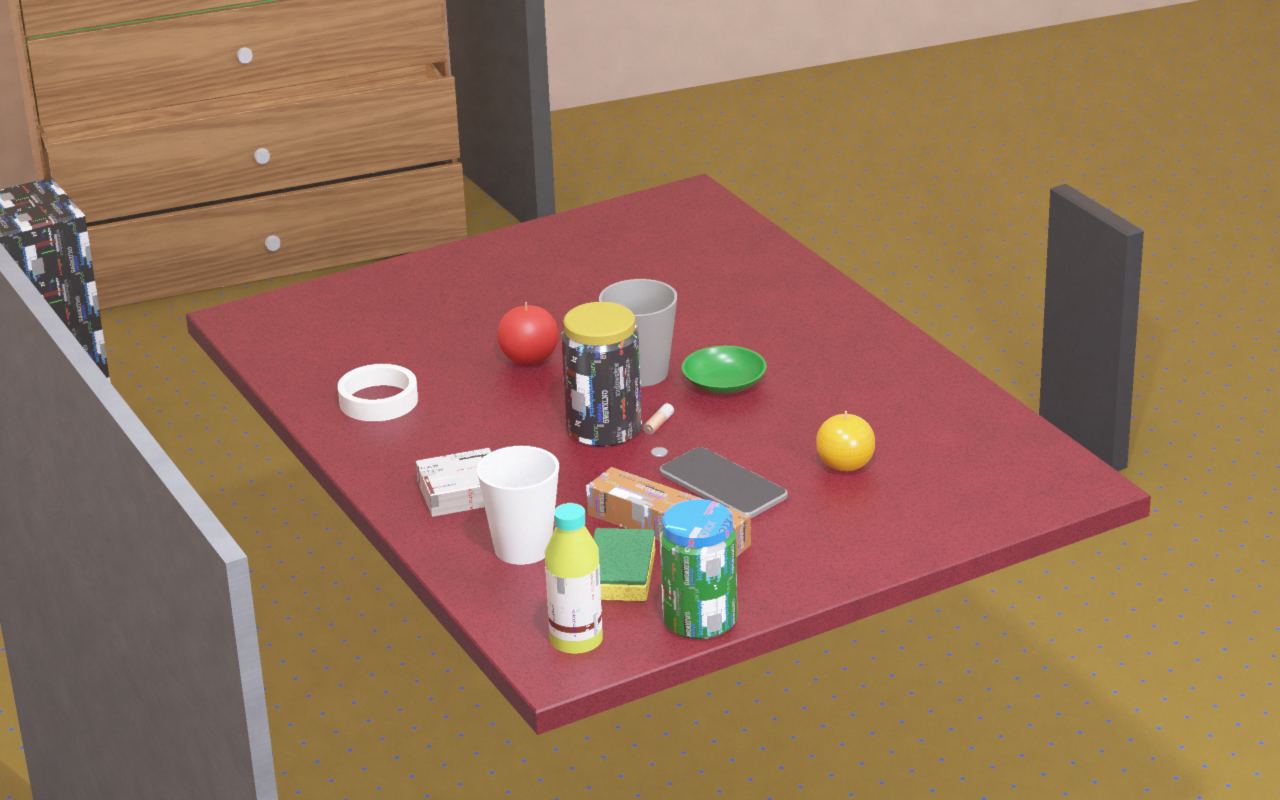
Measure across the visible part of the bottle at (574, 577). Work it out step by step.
True size ≈ 5.3 cm
Endpoints: (546, 579), (599, 577)
Size in the image = √((599 - 546)² + (579 - 577)²) = 53 px
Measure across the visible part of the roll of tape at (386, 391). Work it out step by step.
True size ≈ 8.9 cm
Endpoints: (339, 395), (416, 389)
Size in the image = √((416 - 339)² + (395 - 389)²) = 77 px
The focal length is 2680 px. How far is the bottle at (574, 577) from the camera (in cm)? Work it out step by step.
Distance from the camera = focal length × true size / size in the image = 2680 × 5.3 / 53 = 268.0 cm
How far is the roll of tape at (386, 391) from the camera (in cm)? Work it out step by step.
Distance from the camera = focal length × true size / size in the image = 2680 × 8.9 / 77 = 309.8 cm
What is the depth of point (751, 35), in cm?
554.5
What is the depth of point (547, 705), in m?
2.621
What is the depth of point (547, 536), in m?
2.833
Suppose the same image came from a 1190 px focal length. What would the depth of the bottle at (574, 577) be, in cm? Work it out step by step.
Distance from the camera = focal length × true size / size in the image = 1190 × 5.3 / 53 = 119.0 cm
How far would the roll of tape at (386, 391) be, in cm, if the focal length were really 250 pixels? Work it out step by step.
Distance from the camera = focal length × true size / size in the image = 250 × 8.9 / 77 = 28.9 cm
